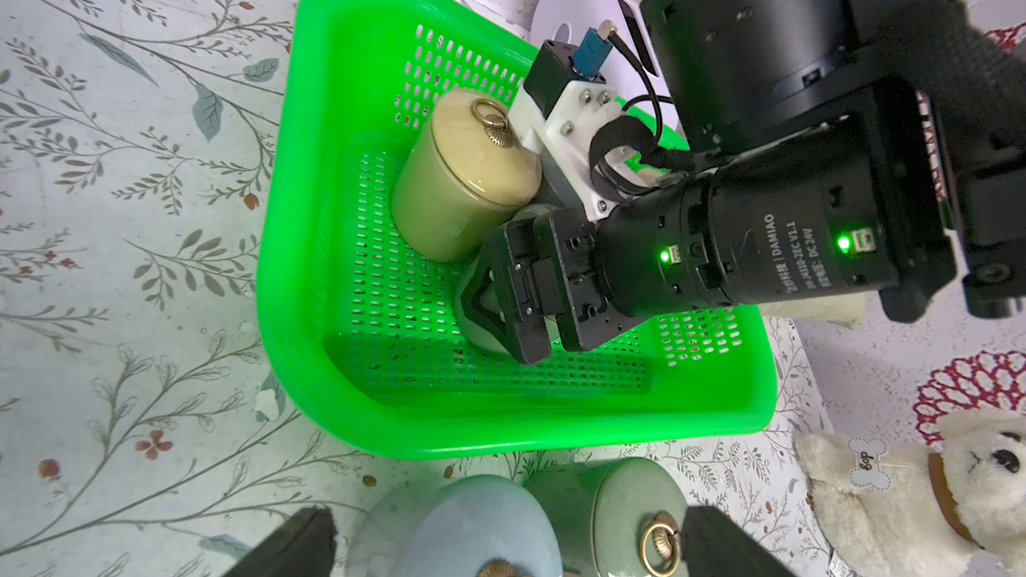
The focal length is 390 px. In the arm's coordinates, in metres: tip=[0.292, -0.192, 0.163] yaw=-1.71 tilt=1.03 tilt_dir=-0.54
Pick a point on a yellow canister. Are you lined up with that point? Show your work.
Yellow canister: pixel (470, 178)
Going straight down, the gripper lands at: (409, 517)
Error right in the image ≈ 0.012 m
Error up in the image ≈ 0.162 m
Image right, in the arm's axes = (cos(yaw), sin(yaw)) = (cos(-1.71), sin(-1.71)) = (-0.139, -0.990)
Image up, in the arm's axes = (-sin(yaw), cos(yaw)) = (0.990, -0.139)
Move = error right · image right + error up · image up = 0.012 · (-0.139, -0.990) + 0.162 · (0.990, -0.139) = (0.159, -0.034) m
New position = tip + move = (0.292, -0.192) + (0.159, -0.034) = (0.451, -0.226) m
Distance to move = √(0.159² + (-0.034)²) = 0.163 m
Lined up (within 0.02 m)? 0.163 ≥ 0.02, so no
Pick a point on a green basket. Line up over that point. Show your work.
Green basket: pixel (377, 364)
Going straight down, the gripper lands at: (409, 517)
Error right in the image ≈ -0.006 m
Error up in the image ≈ 0.079 m
Image right, in the arm's axes = (cos(yaw), sin(yaw)) = (cos(-1.71), sin(-1.71)) = (-0.139, -0.990)
Image up, in the arm's axes = (-sin(yaw), cos(yaw)) = (0.990, -0.139)
Move = error right · image right + error up · image up = -0.006 · (-0.139, -0.990) + 0.079 · (0.990, -0.139) = (0.079, -0.005) m
New position = tip + move = (0.292, -0.192) + (0.079, -0.005) = (0.371, -0.197) m
Distance to move = √(0.079² + (-0.005)²) = 0.079 m
Lined up to begin with (within 0.02 m)? 0.079 ≥ 0.02, so no
